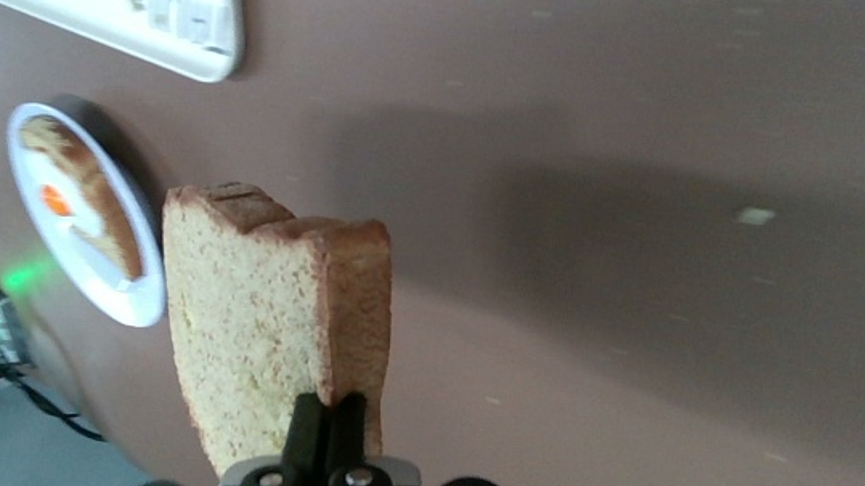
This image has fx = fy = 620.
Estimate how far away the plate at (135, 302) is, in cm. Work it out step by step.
Real span ≈ 21.5 cm
Edges: (19, 108), (160, 319)
Span in the image = sqrt((160 - 19)^2 + (319 - 108)^2) = 254 px
Distance = focal length * real span / span in the image = 620 * 21.5 / 254 = 52.5 cm
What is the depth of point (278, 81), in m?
0.363
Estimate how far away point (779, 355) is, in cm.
25.0
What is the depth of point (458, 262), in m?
0.338
